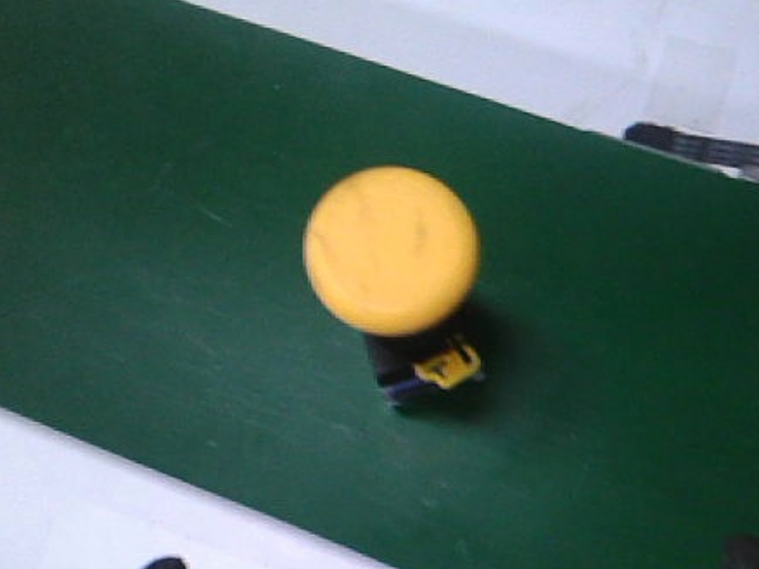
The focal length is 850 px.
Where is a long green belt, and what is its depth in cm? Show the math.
Pixel: (723, 357)
Opposite edges: (326, 535), (464, 94)
Apparent size = √((464 - 326)² + (535 - 94)²) = 462 px
Actual size ≈ 14.5 cm
Depth = focal length · actual size / apparent size = 850 · 14.5 / 462 = 26.7 cm
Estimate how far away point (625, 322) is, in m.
0.25
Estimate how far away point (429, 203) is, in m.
0.18
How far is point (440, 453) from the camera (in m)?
0.24
